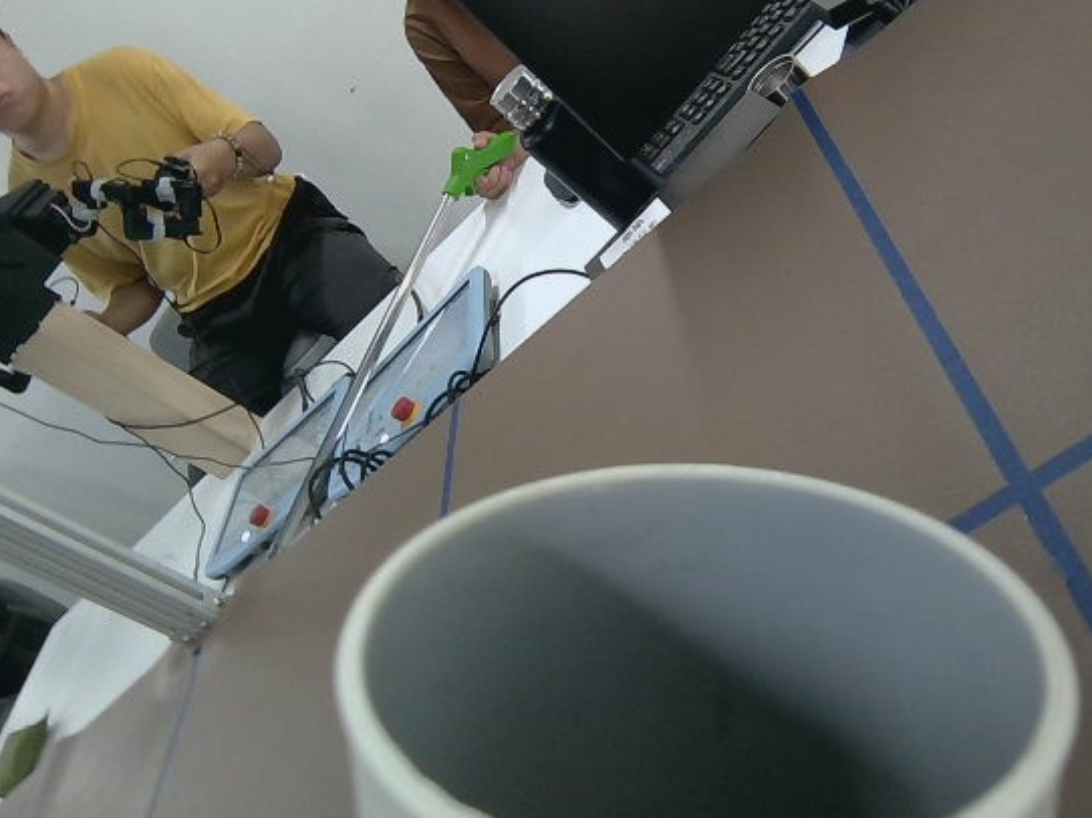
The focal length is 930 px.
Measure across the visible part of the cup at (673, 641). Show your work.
Actual size ≈ 9.3 cm
Opposite edges: (339, 641), (1064, 641)
Size in the image = 1064 − 339 = 725 px
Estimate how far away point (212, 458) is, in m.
1.675
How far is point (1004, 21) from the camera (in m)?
0.568
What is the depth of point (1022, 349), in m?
0.416
